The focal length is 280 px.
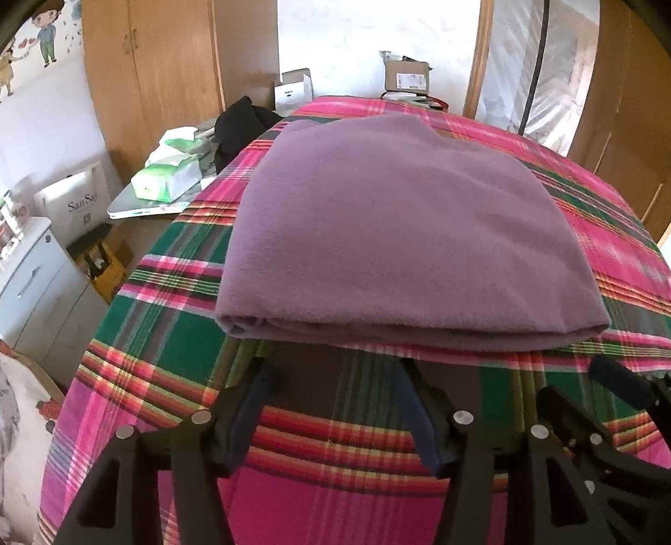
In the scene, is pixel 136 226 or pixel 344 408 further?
pixel 136 226

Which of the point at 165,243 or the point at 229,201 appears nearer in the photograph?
the point at 165,243

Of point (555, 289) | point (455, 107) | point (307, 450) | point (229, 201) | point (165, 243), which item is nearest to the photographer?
point (307, 450)

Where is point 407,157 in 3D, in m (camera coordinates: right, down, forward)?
(0.049, -0.079, 0.175)

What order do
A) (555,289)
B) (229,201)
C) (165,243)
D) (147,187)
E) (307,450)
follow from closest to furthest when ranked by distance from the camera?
(307,450) < (555,289) < (165,243) < (229,201) < (147,187)

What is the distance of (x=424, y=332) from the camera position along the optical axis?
13.0 cm

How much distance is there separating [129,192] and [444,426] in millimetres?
695

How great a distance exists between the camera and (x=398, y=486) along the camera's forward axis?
9.0 cm

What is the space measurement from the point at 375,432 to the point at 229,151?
22.35 inches

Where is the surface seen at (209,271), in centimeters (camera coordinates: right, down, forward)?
(-7.9, -0.1, 16.2)

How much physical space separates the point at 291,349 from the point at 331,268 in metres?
0.047

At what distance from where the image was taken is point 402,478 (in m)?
0.093

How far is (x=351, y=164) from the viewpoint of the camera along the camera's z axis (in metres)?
0.160

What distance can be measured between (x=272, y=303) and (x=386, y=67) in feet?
4.215

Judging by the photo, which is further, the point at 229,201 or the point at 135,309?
the point at 229,201

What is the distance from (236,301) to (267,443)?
0.212ft

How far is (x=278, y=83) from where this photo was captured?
3.724 feet

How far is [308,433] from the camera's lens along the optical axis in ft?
0.351

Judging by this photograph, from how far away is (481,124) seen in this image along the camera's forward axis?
17.34 inches

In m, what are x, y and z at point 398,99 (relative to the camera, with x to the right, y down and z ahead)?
(0.270, -0.752, 1.008)

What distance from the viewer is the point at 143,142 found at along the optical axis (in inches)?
36.56

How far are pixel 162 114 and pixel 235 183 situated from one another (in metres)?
1.031

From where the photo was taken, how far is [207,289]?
153 millimetres
